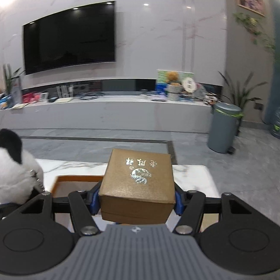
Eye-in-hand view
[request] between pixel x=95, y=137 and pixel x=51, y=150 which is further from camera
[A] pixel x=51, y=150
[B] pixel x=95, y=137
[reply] [B] pixel x=95, y=137
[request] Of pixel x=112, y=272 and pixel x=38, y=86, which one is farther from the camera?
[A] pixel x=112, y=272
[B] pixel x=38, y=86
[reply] [B] pixel x=38, y=86
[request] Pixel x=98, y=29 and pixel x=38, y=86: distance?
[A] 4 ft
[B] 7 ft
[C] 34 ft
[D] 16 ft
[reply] [A] 4 ft
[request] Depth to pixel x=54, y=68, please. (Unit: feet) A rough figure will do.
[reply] 5 ft
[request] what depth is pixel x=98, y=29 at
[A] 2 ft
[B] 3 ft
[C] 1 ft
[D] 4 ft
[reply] [D] 4 ft
